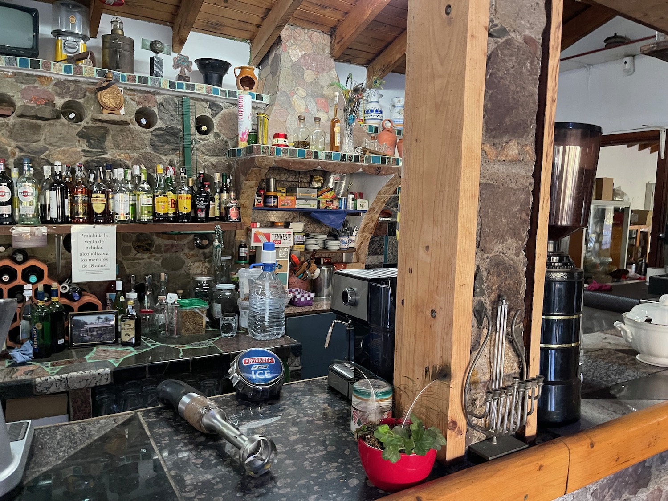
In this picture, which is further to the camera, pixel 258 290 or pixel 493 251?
pixel 258 290

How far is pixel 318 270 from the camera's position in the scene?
376cm

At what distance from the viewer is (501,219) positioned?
1.12 meters

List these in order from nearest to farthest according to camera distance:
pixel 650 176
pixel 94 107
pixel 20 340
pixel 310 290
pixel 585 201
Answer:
pixel 585 201, pixel 20 340, pixel 94 107, pixel 310 290, pixel 650 176

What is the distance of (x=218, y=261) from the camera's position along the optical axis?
3252mm

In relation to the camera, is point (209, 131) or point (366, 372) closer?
point (366, 372)

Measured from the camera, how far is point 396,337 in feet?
3.98

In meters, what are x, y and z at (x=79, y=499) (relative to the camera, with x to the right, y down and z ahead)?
(-0.49, 0.48, 0.92)

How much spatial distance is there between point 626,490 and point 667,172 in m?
4.23

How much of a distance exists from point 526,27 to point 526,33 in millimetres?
13

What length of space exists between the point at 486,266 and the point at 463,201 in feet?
0.64

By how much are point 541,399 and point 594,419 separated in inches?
6.9

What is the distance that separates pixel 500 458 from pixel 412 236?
53cm

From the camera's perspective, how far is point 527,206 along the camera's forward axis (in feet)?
3.81

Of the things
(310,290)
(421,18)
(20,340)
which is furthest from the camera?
(310,290)

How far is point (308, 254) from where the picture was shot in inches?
151

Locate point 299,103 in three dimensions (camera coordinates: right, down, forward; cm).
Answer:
(-25, -107, 345)

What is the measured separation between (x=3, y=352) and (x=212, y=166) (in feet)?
5.31

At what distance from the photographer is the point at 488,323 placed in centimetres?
110

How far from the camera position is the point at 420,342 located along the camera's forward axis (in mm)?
1116

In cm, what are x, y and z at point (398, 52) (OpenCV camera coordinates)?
(50, -153, 367)

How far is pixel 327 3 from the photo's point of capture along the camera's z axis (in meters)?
3.33
